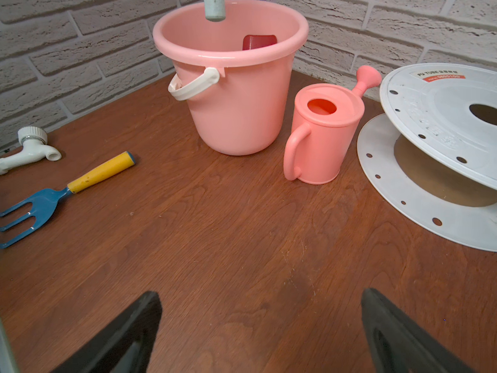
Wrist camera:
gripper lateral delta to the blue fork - Left: 13.7 inches
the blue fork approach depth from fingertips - 8.6 inches
